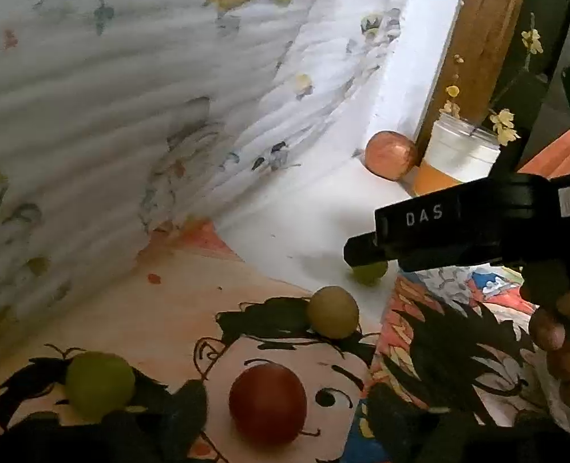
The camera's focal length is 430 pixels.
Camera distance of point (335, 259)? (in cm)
30.4
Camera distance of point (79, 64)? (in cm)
10.4
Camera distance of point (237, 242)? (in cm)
28.3
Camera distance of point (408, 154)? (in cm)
50.6
